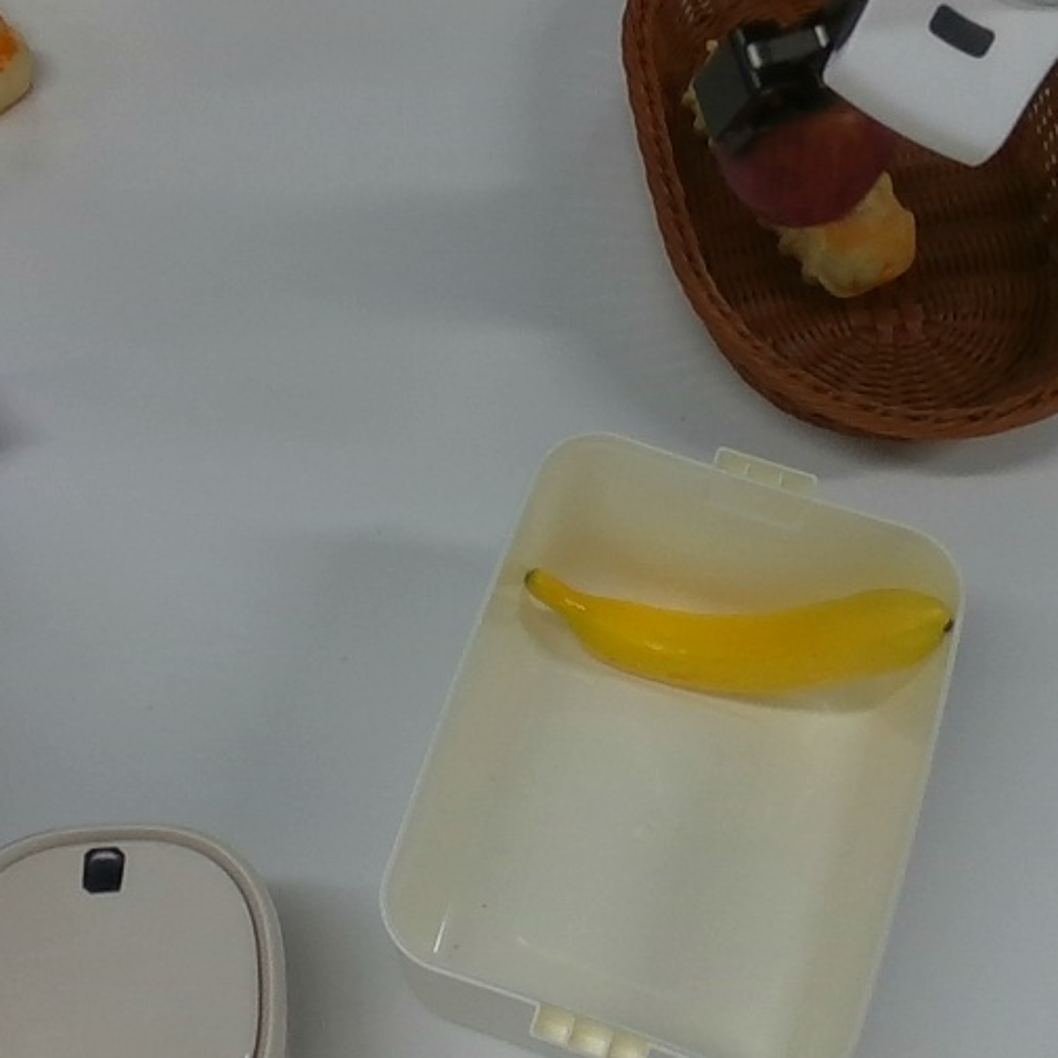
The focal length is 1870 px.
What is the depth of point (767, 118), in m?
0.772
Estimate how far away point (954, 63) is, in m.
0.622
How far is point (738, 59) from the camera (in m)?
0.727
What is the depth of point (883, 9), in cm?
62.0
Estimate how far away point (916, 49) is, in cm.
62.1
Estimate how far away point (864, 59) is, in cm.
62.2
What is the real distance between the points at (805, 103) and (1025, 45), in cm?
14.5
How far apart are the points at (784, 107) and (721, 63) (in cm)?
4.0
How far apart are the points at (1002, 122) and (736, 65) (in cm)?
13.5
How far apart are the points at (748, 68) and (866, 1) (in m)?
0.103
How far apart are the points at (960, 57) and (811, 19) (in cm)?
11.4
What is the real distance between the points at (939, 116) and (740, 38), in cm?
12.4
